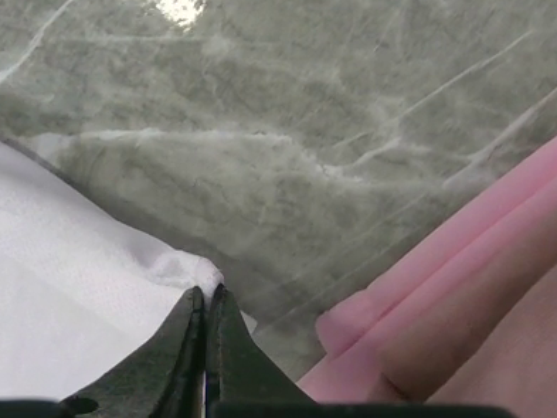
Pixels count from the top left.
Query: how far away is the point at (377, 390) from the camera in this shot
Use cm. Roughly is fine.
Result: Approximately 16 cm.
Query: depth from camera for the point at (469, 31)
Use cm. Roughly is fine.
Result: Roughly 17 cm.
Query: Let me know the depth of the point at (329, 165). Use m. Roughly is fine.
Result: It's 0.18 m away.
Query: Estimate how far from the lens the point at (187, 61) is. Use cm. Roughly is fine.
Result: Around 17 cm.
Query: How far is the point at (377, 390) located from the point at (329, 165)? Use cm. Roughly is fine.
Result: I get 7 cm.
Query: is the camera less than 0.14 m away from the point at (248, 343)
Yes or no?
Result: yes
